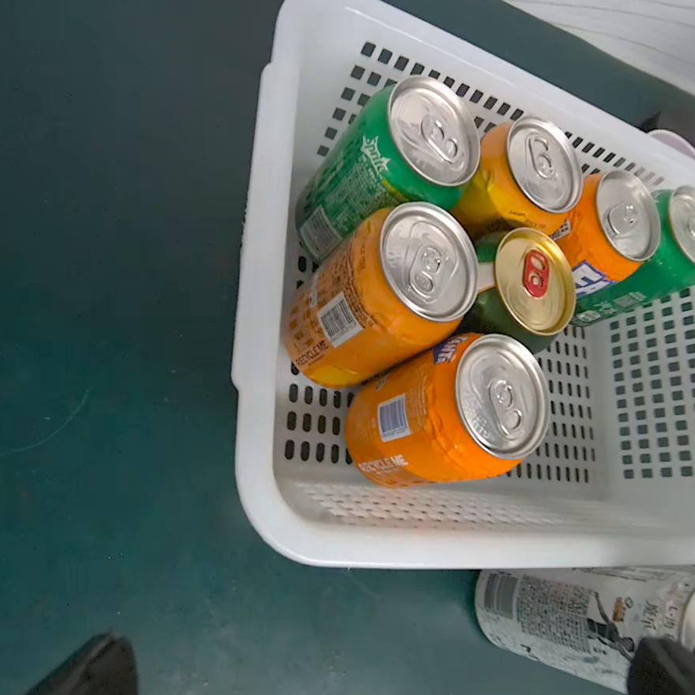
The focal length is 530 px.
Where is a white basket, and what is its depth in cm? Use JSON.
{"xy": [613, 497], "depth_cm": 40.3}
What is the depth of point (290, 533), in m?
0.197
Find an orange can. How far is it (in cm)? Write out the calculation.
Pixel: (446, 422)
Opposite edges: (438, 345), (453, 482)
Size in the image = √((453 - 438)² + (482 - 345)²) = 138 px
True size ≈ 6.0 cm
Depth = focal length · true size / size in the image = 530 · 6.0 / 138 = 23.0 cm
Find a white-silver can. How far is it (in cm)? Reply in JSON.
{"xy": [572, 618], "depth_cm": 26.8}
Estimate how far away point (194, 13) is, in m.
0.343
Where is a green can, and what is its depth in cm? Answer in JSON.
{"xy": [404, 154], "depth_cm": 24.0}
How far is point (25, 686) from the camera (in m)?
0.233
